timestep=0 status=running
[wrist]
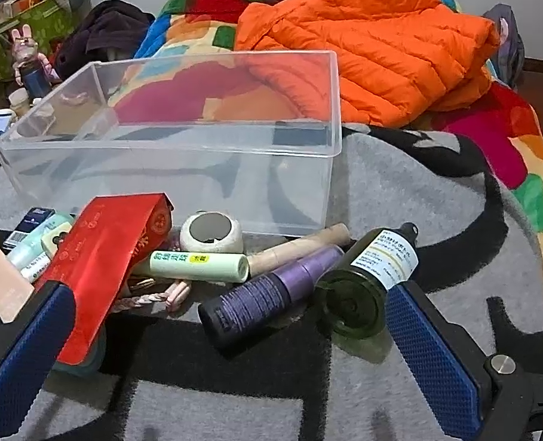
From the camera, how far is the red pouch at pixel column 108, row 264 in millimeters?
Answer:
Approximately 183 mm
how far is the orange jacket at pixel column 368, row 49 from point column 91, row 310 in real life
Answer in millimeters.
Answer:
Approximately 515 mm
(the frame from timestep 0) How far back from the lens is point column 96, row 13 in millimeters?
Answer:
Approximately 944 mm
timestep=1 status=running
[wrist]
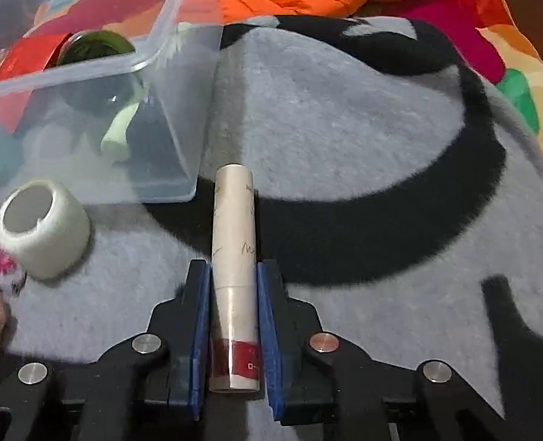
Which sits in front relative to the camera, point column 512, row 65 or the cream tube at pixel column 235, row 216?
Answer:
The cream tube at pixel column 235, row 216
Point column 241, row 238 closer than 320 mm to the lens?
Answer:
Yes
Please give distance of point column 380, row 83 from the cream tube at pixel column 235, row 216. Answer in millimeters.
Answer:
Approximately 102 mm
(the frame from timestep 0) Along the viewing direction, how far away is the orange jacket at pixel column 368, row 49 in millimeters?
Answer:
Approximately 505 mm
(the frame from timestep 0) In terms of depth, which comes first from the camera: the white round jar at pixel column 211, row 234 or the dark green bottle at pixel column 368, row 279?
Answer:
The dark green bottle
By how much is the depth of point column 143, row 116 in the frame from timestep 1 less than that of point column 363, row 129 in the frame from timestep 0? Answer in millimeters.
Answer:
209 mm
